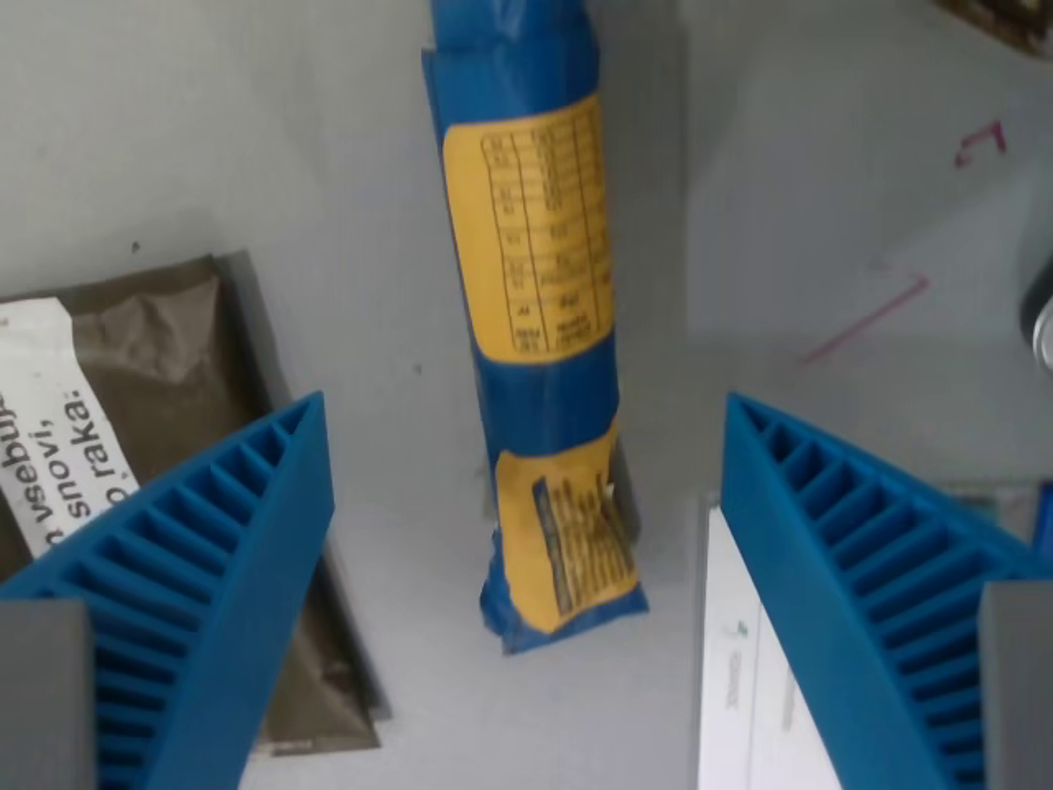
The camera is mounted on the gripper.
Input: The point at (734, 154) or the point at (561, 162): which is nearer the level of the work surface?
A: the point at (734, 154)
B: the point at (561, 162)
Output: A
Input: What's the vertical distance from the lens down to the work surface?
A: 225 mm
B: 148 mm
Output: A
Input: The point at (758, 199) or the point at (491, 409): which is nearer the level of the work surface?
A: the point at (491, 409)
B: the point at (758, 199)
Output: B
